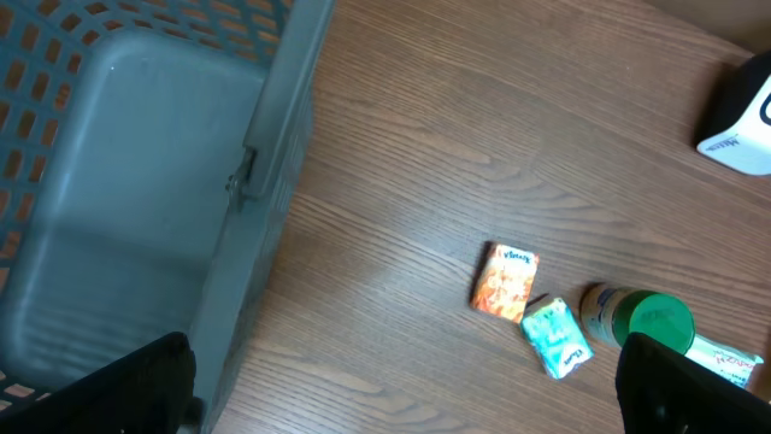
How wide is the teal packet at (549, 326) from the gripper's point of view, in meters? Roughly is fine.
0.05 m

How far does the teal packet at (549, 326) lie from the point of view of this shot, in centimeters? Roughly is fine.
41 cm

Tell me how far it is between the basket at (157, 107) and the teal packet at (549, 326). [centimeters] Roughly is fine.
47 cm

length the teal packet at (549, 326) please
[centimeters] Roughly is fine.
8 cm

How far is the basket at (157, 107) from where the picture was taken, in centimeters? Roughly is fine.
39 cm

